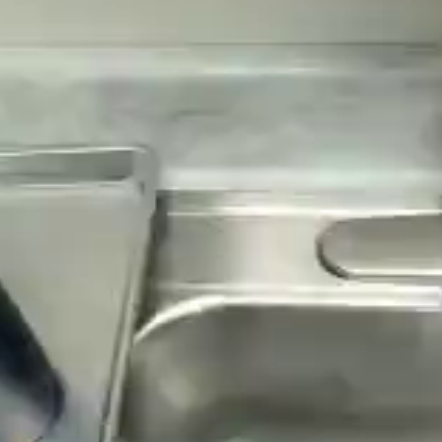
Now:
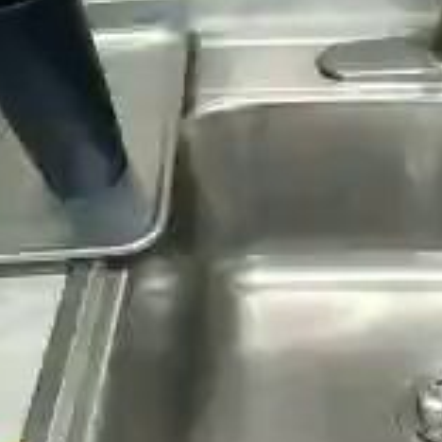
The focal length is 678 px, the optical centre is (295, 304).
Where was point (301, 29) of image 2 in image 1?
[298, 192]
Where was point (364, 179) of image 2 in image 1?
[373, 382]
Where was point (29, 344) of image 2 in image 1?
out of view
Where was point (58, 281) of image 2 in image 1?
out of view
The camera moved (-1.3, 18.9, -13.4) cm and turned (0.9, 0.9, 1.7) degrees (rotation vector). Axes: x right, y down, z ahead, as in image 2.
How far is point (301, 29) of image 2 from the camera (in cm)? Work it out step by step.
Match in image 1: (298, 192)
Lens distortion: small
With the camera's turn undone = (298, 192) rotated by (-0.9, -0.9, -1.7) degrees = (284, 203)
Shift in y = 203 - 29 = 174 px
Pixels from centre = 203 - 304 = -101 px
Depth = (focal length * move down - pixels from centre * move ahead) / shift = (678 * 18.9 - (-101) * (-13.4)) / 174 = (12814.2 - 1353.4) / 174 = 11460.8 / 174 = 65.9 cm
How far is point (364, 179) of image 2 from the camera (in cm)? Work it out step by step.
Match in image 1: (373, 382)
Lens distortion: small
With the camera's turn undone = (373, 382) rotated by (-0.9, -0.9, -1.7) degrees = (365, 390)
Shift in y = 390 - 179 = 211 px
Pixels from centre = 390 - 304 = 86 px
Depth = (focal length * move down - pixels from centre * move ahead) / shift = (678 * 18.9 - 86 * (-13.4)) / 211 = (12814.2 - (-1152.4)) / 211 = 13966.6 / 211 = 66.2 cm
